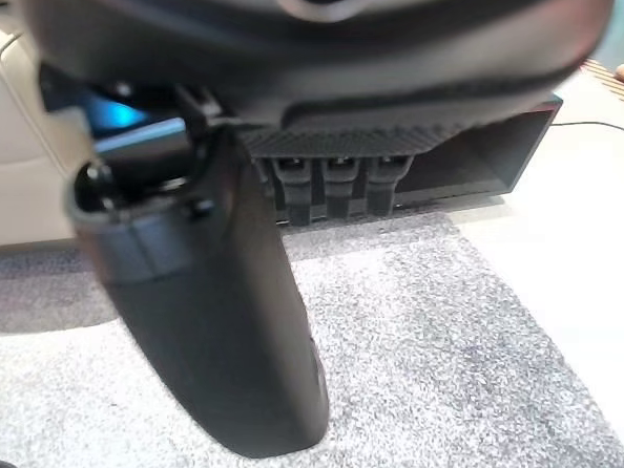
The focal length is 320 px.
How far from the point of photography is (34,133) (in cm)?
38.0

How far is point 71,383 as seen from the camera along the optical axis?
0.405m

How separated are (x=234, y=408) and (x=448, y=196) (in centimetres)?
63.0

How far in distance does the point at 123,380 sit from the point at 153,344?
0.439 meters

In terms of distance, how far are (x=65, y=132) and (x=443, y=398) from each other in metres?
0.582

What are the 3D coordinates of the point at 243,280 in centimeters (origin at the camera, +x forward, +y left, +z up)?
(6.4, 1.4, -1.0)

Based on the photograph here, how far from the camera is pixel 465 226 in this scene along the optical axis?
1.989 feet

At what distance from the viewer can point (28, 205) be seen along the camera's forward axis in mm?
436

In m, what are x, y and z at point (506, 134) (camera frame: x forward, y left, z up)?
(0.604, -0.364, 0.185)

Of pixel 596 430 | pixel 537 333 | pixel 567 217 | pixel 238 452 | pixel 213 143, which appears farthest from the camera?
pixel 567 217

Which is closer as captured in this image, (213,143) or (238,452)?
(213,143)

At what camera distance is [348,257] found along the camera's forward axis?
21.91 inches

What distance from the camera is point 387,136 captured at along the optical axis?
0.074 m

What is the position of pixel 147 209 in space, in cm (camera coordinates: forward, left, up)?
(5.4, 2.8, 0.4)

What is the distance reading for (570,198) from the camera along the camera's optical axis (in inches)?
26.01

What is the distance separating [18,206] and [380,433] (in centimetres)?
56.3

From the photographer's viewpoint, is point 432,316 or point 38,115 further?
point 432,316

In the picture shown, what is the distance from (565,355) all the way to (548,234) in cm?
24.8

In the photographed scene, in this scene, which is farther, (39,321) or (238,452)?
(39,321)

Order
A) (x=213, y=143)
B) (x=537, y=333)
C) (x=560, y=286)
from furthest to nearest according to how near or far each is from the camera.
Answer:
(x=560, y=286), (x=537, y=333), (x=213, y=143)

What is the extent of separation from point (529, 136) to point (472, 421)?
48.6 centimetres

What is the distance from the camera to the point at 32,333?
45.6 cm

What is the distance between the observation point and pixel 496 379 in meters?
0.406
